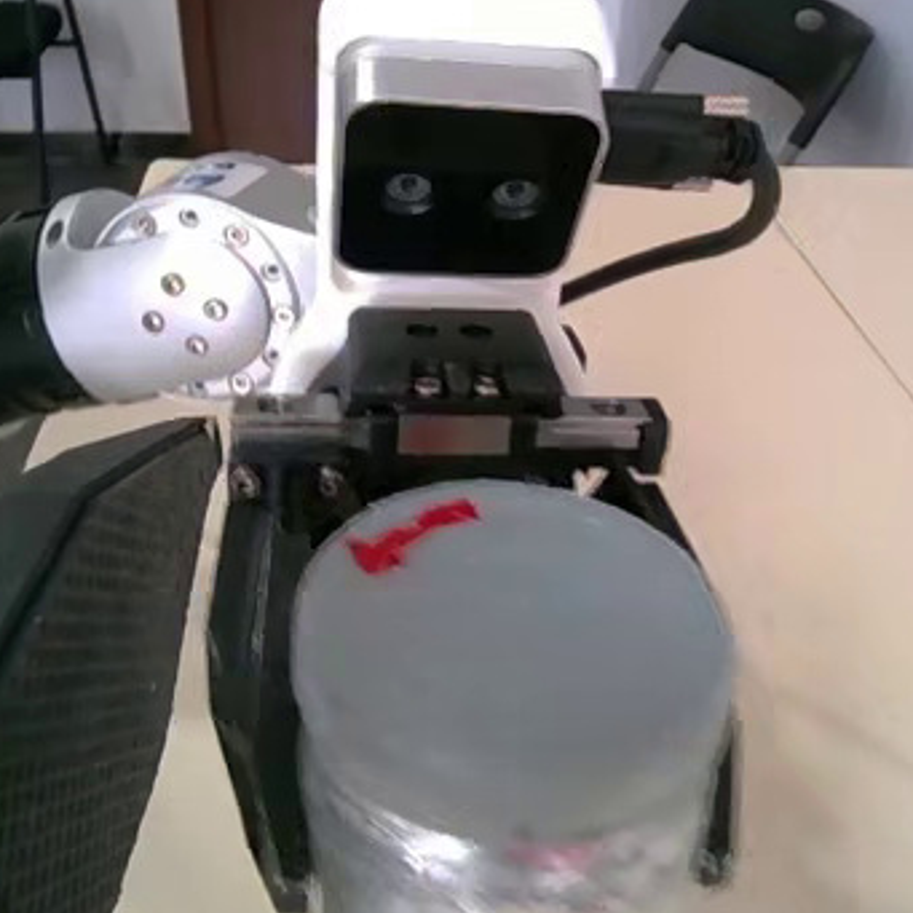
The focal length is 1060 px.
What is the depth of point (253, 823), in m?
0.121
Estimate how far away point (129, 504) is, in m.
0.081
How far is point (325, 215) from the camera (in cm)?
17.6
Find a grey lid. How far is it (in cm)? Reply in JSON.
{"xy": [520, 684], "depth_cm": 10.1}
